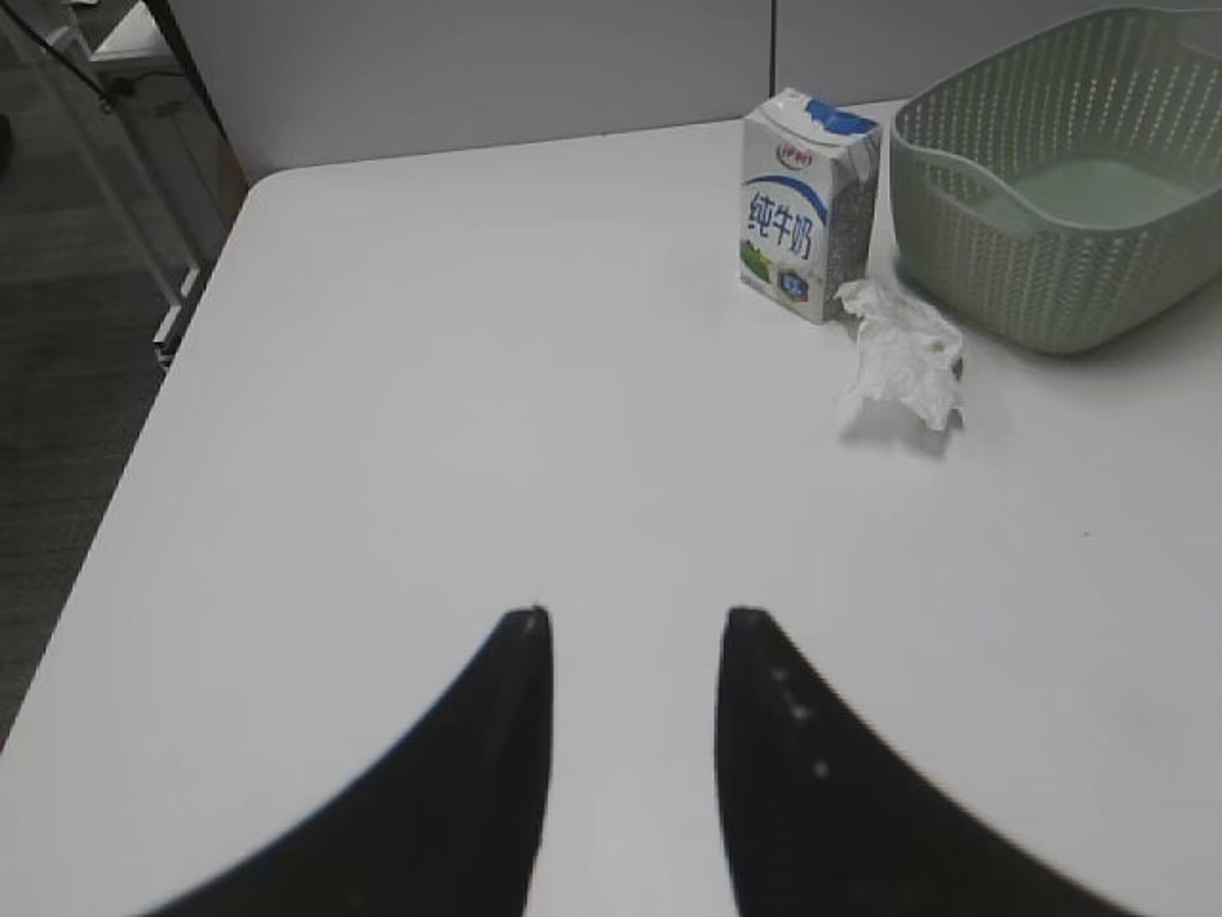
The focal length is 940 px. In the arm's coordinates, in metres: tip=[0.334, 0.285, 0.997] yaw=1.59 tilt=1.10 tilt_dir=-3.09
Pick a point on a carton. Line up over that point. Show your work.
Carton: at (808, 151)
Where the gripper would land: below the picture
Error right in the picture ≈ 0.084 m
Error up in the picture ≈ 0.360 m
Picture right, in the arm's axes = (cos(yaw), sin(yaw)) = (cos(1.59), sin(1.59)) = (-0.019, 1.000)
Picture up, in the arm's axes = (-sin(yaw), cos(yaw)) = (-1.000, -0.019)
Move = error right × picture right + error up × picture up = 0.084 × (-0.019, 1.000) + 0.360 × (-1.000, -0.019) = (-0.362, 0.077) m
Goal = tip + move = (0.334, 0.285) + (-0.362, 0.077) = (-0.028, 0.362) m
Distance to move = √((-0.362)² + 0.077²) = 0.370 m
Lined up before moving (within 0.02 m)? 0.370 ≥ 0.02, so no
